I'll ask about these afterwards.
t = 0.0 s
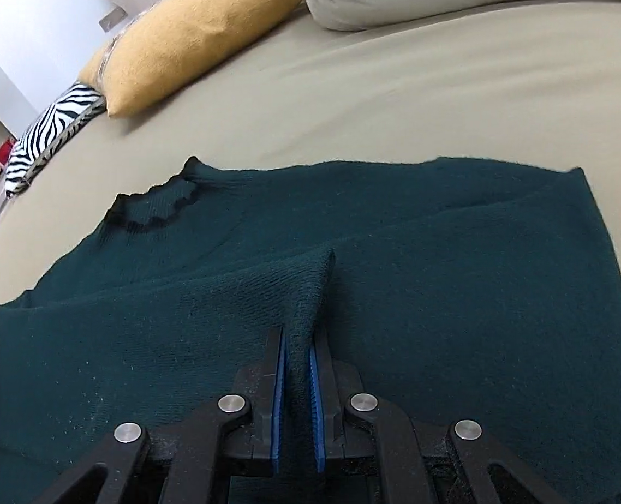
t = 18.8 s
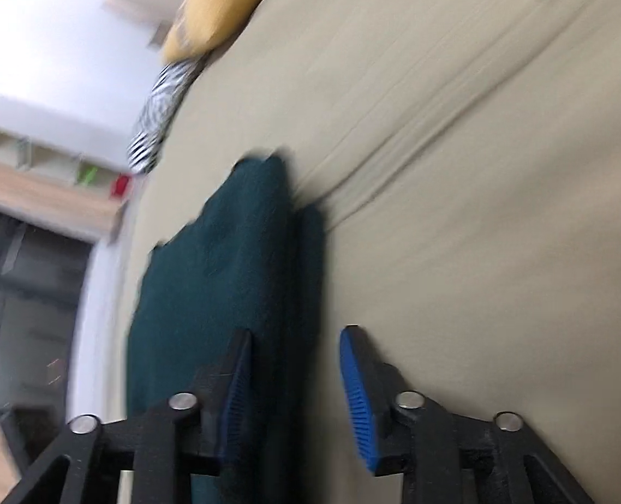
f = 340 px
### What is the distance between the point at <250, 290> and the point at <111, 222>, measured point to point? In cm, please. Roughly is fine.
283cm.

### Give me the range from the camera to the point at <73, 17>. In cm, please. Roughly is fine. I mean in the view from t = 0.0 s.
134cm.

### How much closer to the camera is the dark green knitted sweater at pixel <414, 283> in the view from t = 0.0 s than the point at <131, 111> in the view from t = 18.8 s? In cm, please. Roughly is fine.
179cm.

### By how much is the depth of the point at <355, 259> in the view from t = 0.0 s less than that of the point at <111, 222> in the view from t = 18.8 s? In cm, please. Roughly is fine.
229cm.

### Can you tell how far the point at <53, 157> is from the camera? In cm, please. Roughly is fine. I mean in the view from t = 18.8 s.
216cm.

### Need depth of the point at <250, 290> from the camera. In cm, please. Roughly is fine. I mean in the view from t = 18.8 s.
14cm.

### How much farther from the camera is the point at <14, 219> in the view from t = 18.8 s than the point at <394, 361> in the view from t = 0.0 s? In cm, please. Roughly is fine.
203cm.

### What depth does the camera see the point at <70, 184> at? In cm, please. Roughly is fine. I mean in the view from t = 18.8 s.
229cm.

